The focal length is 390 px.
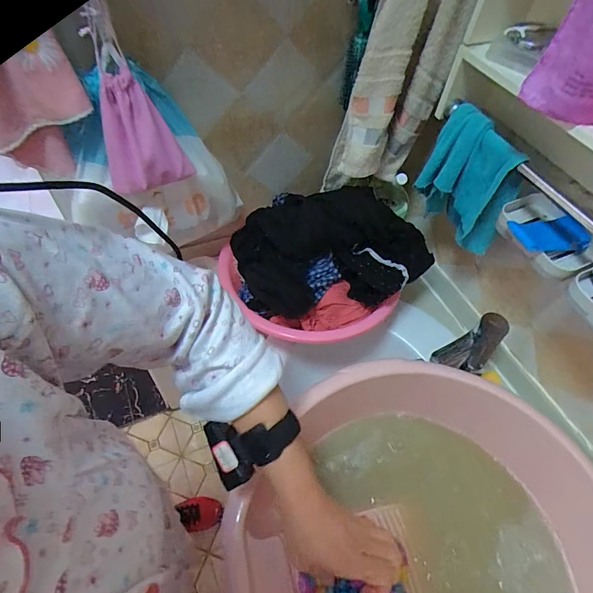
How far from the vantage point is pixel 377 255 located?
67.0 centimetres

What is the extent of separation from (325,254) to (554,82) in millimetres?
380

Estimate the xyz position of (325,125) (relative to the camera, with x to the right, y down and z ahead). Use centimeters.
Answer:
(5.5, -32.0, 72.8)

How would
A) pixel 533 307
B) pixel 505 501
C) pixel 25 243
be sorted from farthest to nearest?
1. pixel 533 307
2. pixel 505 501
3. pixel 25 243

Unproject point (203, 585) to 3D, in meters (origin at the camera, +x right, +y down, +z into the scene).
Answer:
(-0.270, 0.840, 1.130)

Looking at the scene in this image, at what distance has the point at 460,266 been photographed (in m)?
0.75

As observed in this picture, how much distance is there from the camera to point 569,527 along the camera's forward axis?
0.50 metres

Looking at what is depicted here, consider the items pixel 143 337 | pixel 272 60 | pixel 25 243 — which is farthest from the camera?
pixel 272 60

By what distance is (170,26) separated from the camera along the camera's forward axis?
0.46 m

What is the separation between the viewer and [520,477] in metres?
0.55

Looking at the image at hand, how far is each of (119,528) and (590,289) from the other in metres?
0.56

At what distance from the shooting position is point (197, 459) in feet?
4.25

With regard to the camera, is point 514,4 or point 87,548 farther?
point 514,4

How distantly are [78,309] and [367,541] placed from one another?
0.33 m

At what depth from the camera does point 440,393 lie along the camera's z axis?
0.55 meters

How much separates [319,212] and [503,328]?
13.94 inches

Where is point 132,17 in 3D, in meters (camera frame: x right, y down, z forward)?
(-0.202, -0.342, 0.478)

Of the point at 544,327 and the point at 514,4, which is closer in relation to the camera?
the point at 514,4

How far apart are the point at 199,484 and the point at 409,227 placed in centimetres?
108.5

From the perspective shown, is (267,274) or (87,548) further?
(267,274)

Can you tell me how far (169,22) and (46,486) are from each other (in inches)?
19.02

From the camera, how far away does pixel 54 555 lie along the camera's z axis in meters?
0.21

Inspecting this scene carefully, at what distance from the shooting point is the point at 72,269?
252 millimetres
